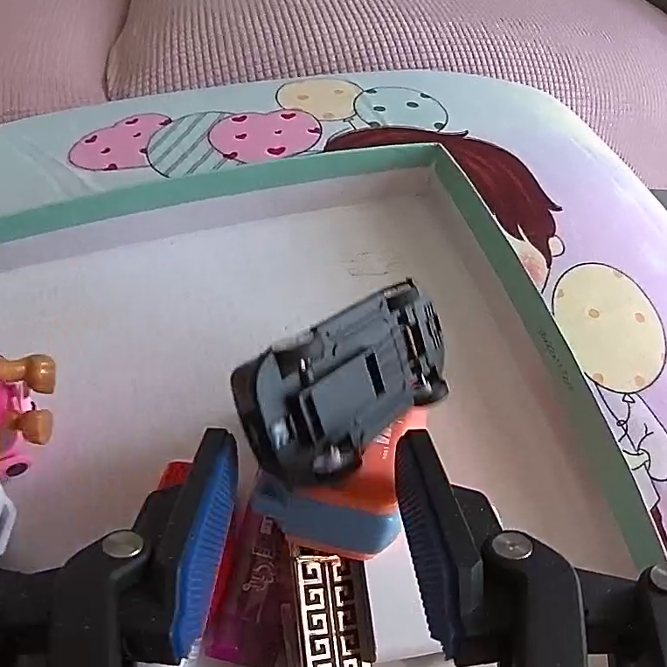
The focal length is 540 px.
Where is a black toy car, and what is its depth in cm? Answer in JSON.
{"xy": [316, 398], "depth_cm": 11.4}
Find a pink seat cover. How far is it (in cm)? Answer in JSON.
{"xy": [224, 7], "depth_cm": 42.7}
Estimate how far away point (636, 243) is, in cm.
24.5
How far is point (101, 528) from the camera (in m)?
0.159
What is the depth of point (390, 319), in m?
0.134
